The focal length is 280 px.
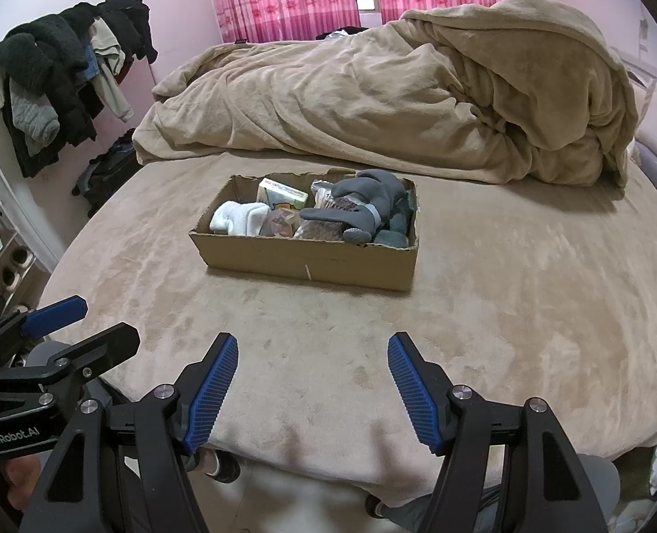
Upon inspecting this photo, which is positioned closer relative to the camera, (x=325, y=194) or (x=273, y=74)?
(x=325, y=194)

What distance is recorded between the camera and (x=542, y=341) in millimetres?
234

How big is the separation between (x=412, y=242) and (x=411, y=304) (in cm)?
6.8

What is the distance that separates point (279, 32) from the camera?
193.6cm

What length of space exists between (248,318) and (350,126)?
35.2 cm

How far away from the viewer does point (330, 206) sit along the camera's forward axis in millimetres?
317

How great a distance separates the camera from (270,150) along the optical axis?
21.88 inches

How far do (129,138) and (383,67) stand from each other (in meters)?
1.679

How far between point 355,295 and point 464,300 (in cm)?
12.2

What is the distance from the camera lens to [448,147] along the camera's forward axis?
0.406 metres

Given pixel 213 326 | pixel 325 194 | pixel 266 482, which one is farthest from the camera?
pixel 266 482

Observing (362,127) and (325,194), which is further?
(362,127)

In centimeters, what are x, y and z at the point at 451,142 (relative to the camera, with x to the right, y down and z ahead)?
(20.8, -20.4, 40.0)

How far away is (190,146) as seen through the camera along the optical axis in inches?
23.61

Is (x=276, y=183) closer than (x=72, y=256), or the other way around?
(x=276, y=183)

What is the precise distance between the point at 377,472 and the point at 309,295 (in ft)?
0.651

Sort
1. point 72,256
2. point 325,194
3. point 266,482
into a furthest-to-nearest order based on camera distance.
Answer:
1. point 266,482
2. point 72,256
3. point 325,194

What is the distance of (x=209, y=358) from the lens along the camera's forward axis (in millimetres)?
93

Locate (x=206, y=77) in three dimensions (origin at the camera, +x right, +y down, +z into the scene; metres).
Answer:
(-0.309, -0.493, 0.550)

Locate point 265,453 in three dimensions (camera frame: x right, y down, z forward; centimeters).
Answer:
(-5.7, 18.1, 22.0)

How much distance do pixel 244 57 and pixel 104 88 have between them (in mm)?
1078

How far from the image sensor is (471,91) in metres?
0.373

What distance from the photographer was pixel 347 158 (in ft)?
1.545
